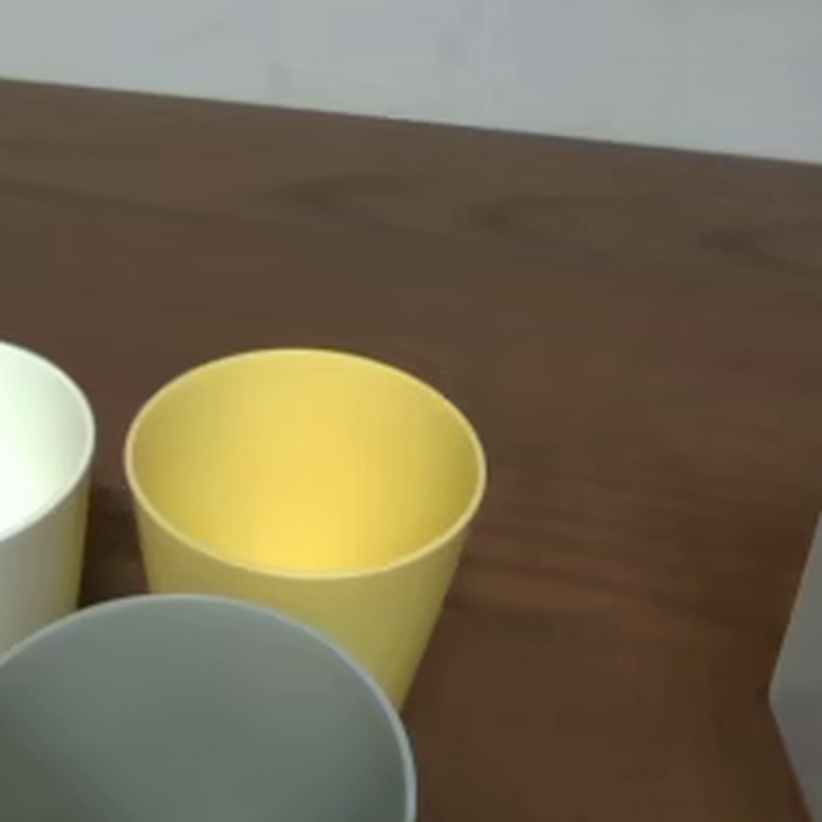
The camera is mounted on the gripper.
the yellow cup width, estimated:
7.8 cm.
